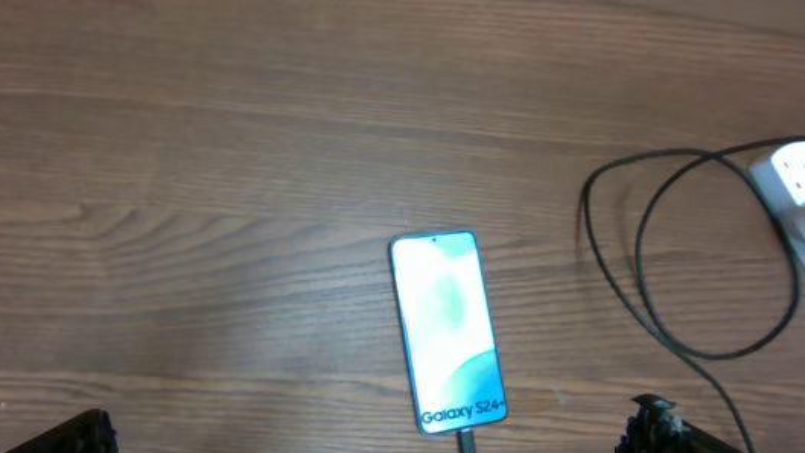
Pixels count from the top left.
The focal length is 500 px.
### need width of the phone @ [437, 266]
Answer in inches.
roughly 3.0 in

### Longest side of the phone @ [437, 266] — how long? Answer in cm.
Roughly 15.7 cm.

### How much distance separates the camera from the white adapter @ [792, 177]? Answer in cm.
About 46.9 cm from the camera.

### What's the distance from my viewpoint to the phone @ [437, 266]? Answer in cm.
It's 40.3 cm away.

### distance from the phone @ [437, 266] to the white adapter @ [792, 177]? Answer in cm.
About 36.7 cm, straight-line.

